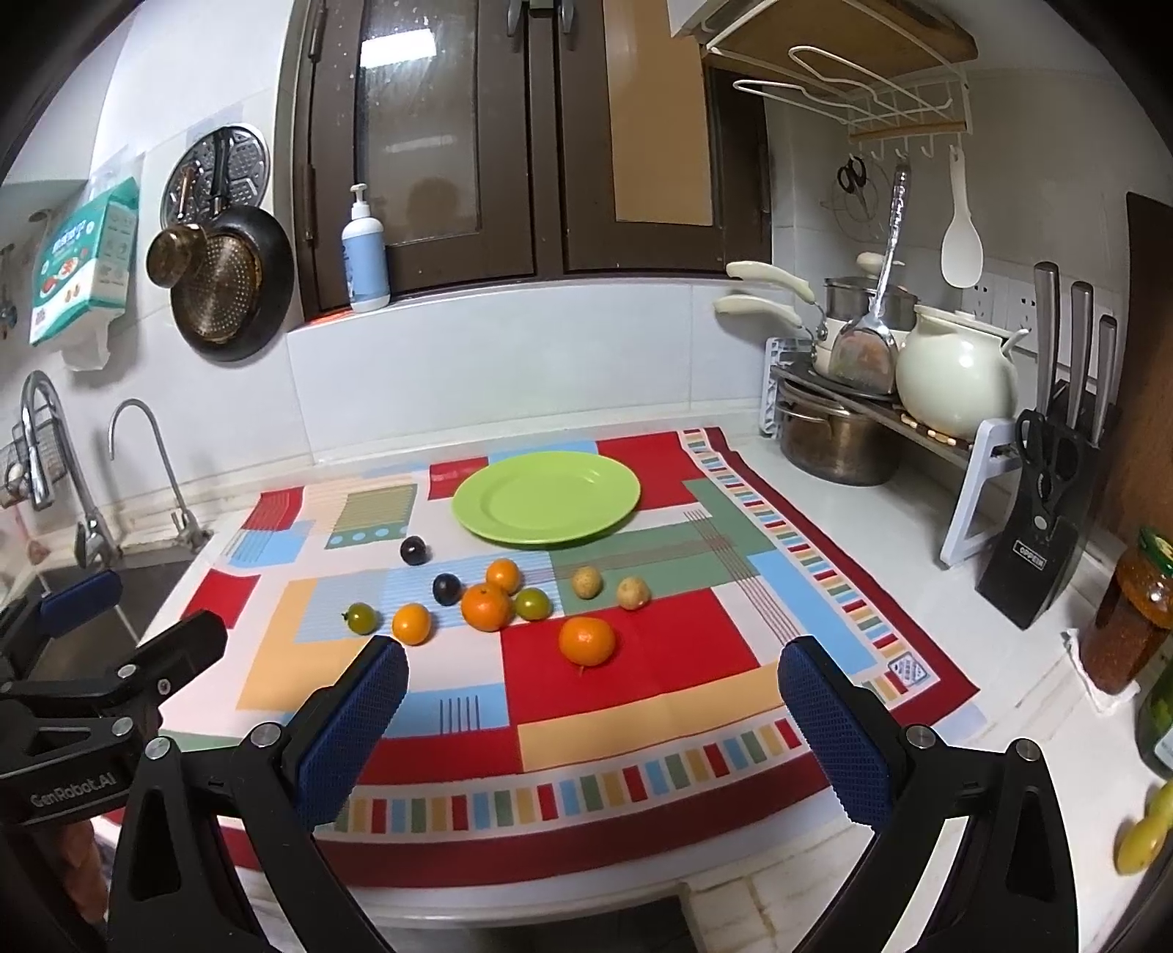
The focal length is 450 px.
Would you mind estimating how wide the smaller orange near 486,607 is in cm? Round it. ~4 cm
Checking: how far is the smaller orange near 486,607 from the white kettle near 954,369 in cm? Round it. ~49 cm
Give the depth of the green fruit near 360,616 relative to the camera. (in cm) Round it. ~34 cm
